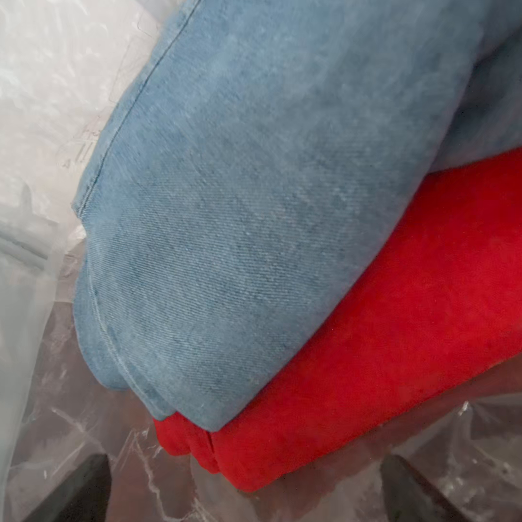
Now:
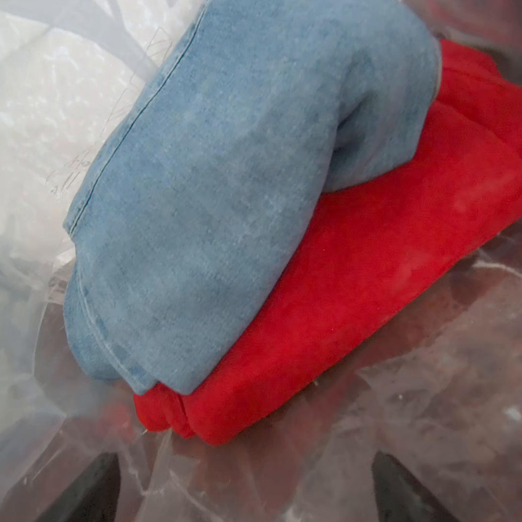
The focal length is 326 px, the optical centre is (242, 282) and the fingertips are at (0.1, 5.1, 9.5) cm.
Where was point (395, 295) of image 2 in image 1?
[518, 334]
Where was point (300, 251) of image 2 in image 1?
[379, 261]
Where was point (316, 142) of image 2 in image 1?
[430, 104]
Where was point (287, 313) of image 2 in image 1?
[353, 345]
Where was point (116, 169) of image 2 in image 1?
[127, 140]
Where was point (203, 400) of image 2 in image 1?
[236, 438]
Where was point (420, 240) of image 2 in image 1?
out of view
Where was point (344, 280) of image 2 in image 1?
[441, 307]
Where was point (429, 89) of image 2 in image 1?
out of view
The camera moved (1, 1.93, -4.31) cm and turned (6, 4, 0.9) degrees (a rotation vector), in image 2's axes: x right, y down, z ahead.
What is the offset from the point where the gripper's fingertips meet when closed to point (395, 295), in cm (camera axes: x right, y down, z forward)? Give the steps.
Match in image 1: (518, 334)
Lens distortion: small
Without the rotation = (518, 334) rotated by (-6, -4, -0.9) degrees = (487, 362)
Disparity in x = 487 − 395 = 92 px
Pixels from centre = 487 − 242 = 245 px
Depth = (focal length × move right − pixels from centre × move ahead) ÷ disparity = (326 × 1 − 245 × (-4.31)) ÷ 92 = (326 − (-1055.95)) ÷ 92 = 1381.95 ÷ 92 = 15.0 cm
Right of the camera = (x − centre x) × depth ÷ focal length = (395 − 242) × 15.0 ÷ 326 = 7.0 cm
Down from the camera = (y − centre y) × depth ÷ focal length = (295 − 282) × 15.0 ÷ 326 = 0.6 cm
From the fingertips = (right, down, depth) − fingertips = (7.0, 0.6, 15.0) − (0.1, 5.1, 9.5) = (6.9, -4.5, 5.5) cm
Is that point where the fingertips would close? no
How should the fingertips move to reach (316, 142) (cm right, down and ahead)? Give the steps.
Match in image 1: (430, 104)
Lens distortion: small
Without the rotation = (430, 104) rotated by (-6, -4, -0.9) degrees = (390, 149)
Disparity in x = 390 − 316 = 74 px
Pixels from centre = 390 − 242 = 148 px
Depth = (focal length × move right − pixels from centre × move ahead) ÷ disparity = (326 × 1 − 148 × (-4.31)) ÷ 74 = (326 − (-637.88)) ÷ 74 = 963.88 ÷ 74 = 13.0 cm
Right of the camera ≈ 3.0 cm
Down from the camera ≈ -5.2 cm
From the fingertips = (right, down, depth) − fingertips = (3.0, -5.2, 13.0) − (0.1, 5.1, 9.5) = (2.9, -10.3, 3.5) cm
Is that point where the fingertips would close? no
